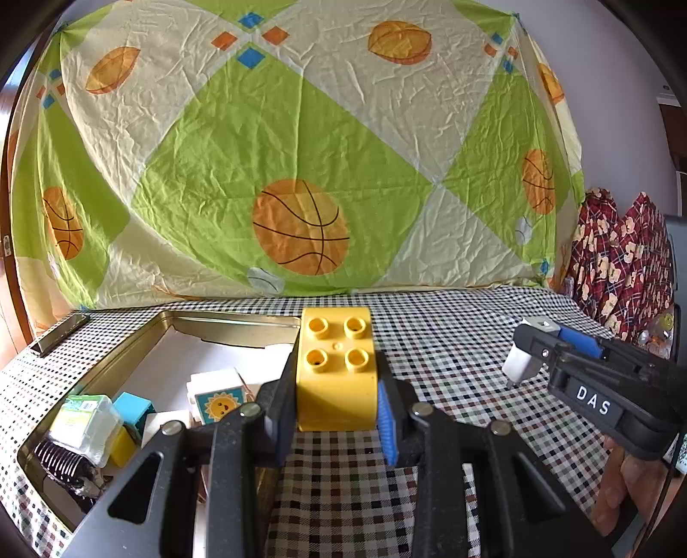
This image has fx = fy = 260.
I want to know how far the yellow toy brick is from the camera.
A: 177 mm
B: 95 mm
B
Compared to 20 mm, is the yellow toy brick wider?
A: No
B: Yes
B
Camera-to-teal cube range?
A: 91 mm
B: 55 mm
C: 249 mm
D: 150 mm
D
I'd like to know which is nearer the camera: the open metal tin or the sun-printed block.
A: the sun-printed block
B: the open metal tin
A
